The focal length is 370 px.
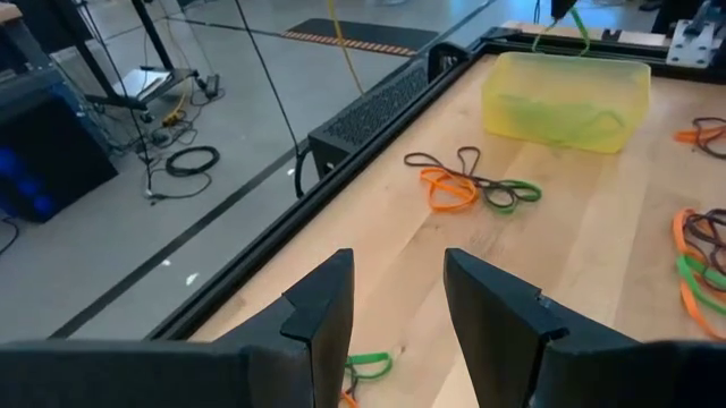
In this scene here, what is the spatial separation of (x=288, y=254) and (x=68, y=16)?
2861 mm

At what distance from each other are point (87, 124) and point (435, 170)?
2.26 meters

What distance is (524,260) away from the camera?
0.35m

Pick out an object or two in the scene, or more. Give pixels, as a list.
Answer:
- green rubber band [576,27]

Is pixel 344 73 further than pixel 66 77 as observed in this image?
Yes

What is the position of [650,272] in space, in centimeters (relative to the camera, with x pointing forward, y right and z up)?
(32.5, 25.5, -5.8)

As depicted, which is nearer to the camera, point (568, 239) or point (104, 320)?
point (568, 239)

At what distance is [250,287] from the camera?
365 mm

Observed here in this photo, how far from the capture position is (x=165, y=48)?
2.90 m

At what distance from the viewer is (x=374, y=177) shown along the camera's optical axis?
0.47 meters

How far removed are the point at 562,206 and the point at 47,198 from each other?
2.36 m

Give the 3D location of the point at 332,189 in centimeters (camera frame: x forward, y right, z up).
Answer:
(44.3, -4.0, 2.2)

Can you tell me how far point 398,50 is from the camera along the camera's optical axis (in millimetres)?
2858

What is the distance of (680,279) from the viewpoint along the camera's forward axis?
317 millimetres

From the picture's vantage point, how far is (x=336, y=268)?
3.57 inches

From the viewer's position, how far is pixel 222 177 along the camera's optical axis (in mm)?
1969

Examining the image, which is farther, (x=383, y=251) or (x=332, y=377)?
(x=383, y=251)

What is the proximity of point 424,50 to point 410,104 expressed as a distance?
2516 mm
